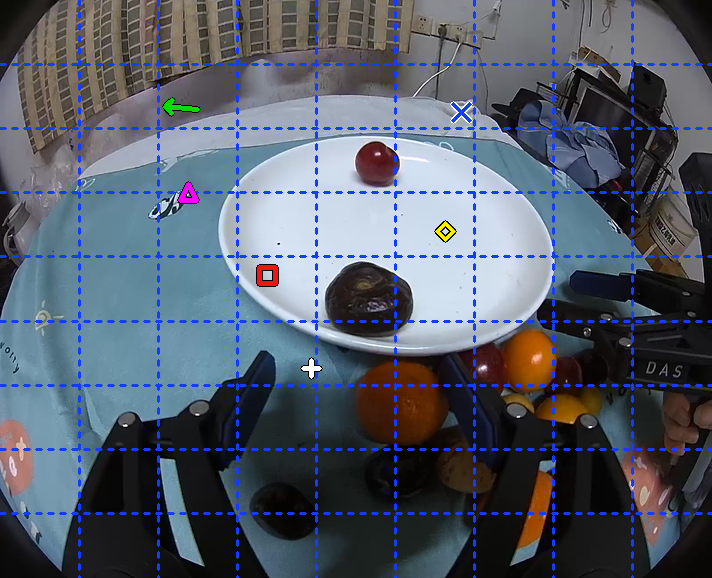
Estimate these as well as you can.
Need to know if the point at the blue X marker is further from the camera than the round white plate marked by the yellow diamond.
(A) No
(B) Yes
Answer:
B
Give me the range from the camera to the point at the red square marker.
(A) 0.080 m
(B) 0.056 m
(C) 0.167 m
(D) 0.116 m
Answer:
C
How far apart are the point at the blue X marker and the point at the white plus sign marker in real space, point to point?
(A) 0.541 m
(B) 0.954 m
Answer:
A
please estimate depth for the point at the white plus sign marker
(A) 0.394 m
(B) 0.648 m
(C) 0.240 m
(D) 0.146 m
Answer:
D
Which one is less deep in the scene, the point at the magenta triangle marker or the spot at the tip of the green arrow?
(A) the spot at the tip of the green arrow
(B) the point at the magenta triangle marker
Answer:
B
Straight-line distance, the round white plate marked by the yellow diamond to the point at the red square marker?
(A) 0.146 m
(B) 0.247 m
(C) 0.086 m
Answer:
A
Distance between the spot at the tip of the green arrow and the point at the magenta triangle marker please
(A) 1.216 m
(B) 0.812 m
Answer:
B
